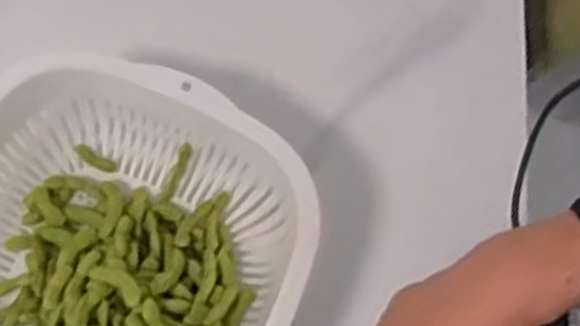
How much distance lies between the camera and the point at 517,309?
403 mm

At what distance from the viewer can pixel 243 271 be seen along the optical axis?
58.0 cm

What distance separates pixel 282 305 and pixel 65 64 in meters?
0.210

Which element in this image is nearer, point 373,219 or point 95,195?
point 95,195

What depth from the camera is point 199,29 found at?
25.59 inches

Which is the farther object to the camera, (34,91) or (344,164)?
(344,164)

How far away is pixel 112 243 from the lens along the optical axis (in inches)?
22.20

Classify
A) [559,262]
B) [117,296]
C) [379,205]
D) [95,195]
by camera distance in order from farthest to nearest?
[379,205]
[95,195]
[117,296]
[559,262]

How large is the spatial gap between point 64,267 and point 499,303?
292mm

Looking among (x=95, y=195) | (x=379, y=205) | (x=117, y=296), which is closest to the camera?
(x=117, y=296)

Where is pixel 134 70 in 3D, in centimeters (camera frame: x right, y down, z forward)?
(-10.3, -6.1, 54.6)

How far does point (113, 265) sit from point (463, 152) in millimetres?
275

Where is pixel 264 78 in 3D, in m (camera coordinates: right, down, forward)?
(-0.020, -0.065, 0.645)

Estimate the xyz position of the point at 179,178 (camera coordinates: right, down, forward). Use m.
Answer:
(-0.080, 0.011, 0.598)

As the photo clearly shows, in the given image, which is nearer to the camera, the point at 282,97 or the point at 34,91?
the point at 34,91

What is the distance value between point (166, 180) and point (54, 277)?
108mm

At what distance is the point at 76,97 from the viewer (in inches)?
22.49

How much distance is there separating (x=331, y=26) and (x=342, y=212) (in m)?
0.147

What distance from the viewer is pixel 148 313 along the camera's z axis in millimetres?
531

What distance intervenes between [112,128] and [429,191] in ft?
0.807

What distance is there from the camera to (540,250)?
1.339 feet

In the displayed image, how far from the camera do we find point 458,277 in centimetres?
43.0

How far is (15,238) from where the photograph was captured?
0.582m
